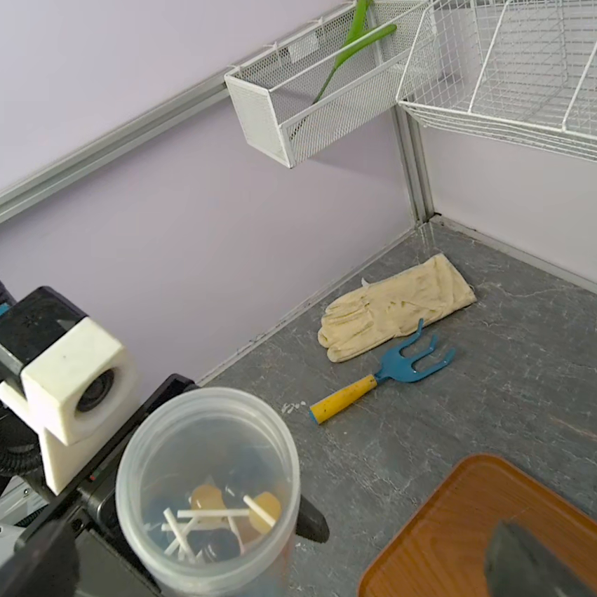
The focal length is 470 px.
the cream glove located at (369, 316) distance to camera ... 0.76 m
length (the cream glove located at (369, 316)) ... 0.25 m
